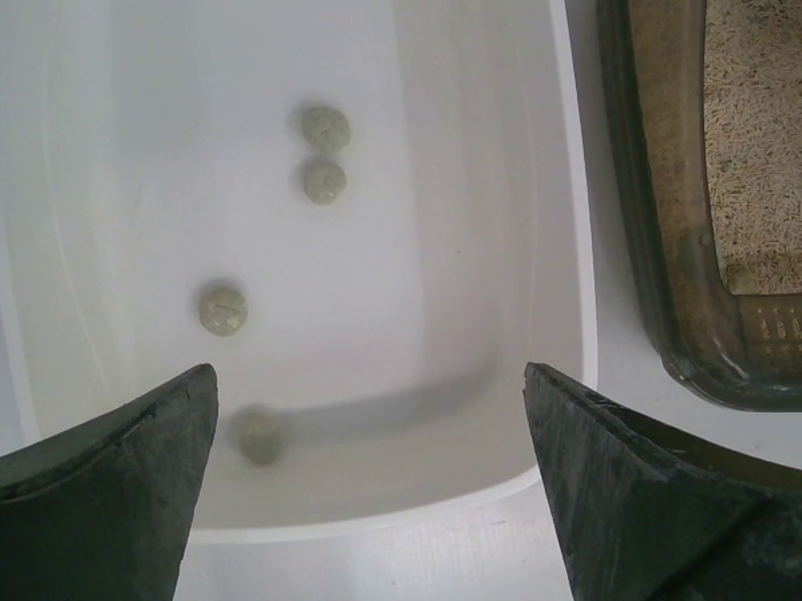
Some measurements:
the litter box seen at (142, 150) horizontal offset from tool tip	left 16.6 cm
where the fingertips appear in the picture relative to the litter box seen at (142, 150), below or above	below
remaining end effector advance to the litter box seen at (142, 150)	24.8 cm
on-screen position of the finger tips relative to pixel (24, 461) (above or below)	above
